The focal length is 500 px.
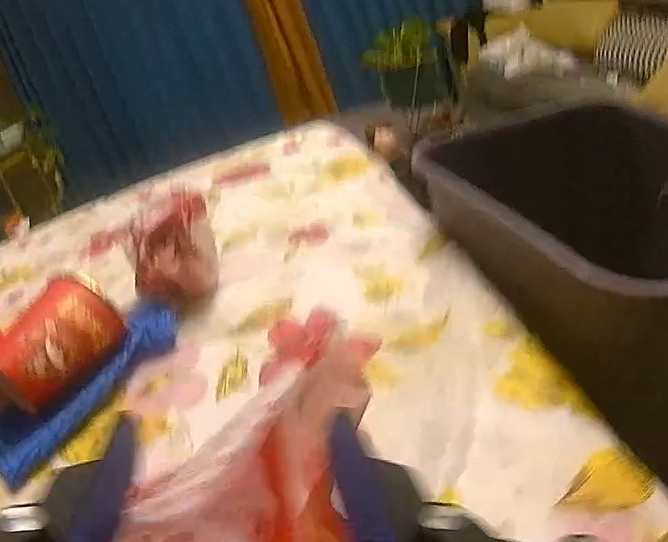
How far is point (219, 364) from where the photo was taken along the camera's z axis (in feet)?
0.931

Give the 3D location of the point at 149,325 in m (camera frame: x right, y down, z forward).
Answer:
(-0.120, 0.036, 0.309)

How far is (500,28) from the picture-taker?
2518 millimetres

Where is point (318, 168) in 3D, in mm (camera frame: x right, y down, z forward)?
(-15, -114, 547)

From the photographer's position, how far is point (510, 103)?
216.0 centimetres

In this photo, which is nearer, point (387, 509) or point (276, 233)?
point (387, 509)

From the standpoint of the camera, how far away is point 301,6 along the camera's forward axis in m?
2.969

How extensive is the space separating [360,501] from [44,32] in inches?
142.39

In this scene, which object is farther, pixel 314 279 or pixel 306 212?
pixel 306 212

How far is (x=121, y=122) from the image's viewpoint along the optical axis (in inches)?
121.22

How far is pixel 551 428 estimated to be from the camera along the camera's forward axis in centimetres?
18.7

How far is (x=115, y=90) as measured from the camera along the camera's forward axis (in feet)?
9.759

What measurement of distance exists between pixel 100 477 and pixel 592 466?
0.572ft

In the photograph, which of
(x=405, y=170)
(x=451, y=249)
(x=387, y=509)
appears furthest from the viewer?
(x=405, y=170)

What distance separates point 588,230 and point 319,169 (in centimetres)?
28.9

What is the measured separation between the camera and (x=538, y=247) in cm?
21.1

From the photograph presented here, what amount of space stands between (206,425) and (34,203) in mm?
2397
